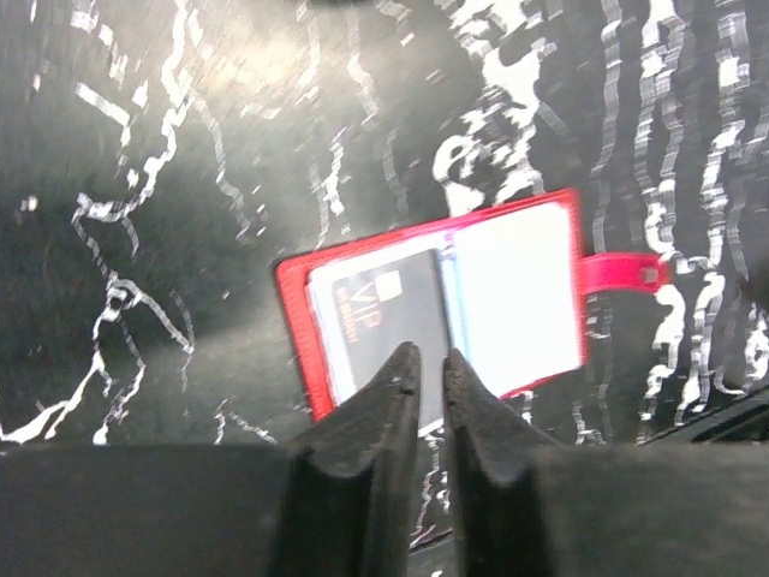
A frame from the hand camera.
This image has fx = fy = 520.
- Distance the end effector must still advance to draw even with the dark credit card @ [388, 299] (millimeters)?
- 62 millimeters ahead.
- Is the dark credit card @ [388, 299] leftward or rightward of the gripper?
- Left, that's it.
